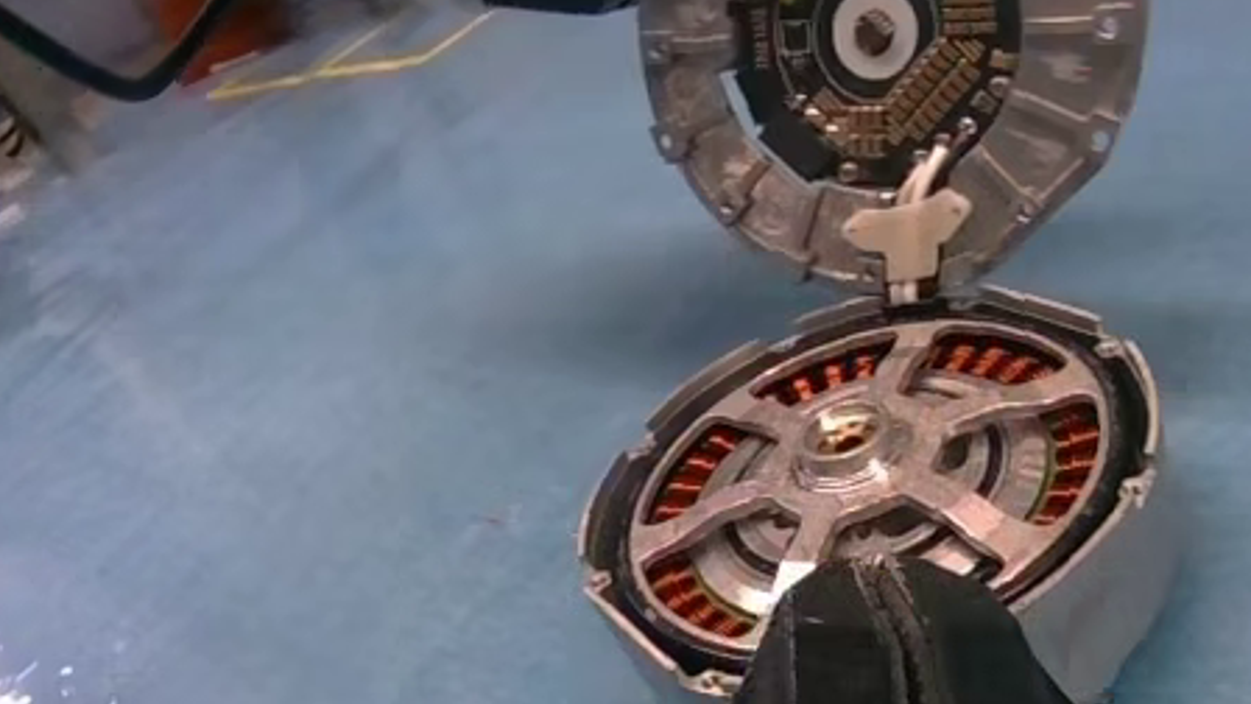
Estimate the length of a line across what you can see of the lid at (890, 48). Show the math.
Physical size ≈ 9.1 cm
Endpoints: (643, 48), (1143, 48)
Size in pixels = 1143 - 643 = 500 px
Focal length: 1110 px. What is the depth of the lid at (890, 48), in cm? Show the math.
Distance from the camera = focal length * physical size / size in pixels = 1110 * 9.1 / 500 = 20.2 cm
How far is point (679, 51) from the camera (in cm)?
21.0
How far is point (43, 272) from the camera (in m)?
0.588
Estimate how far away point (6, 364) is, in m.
0.484
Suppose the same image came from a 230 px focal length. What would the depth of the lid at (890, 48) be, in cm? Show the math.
Distance from the camera = focal length * physical size / size in pixels = 230 * 9.1 / 500 = 4.2 cm
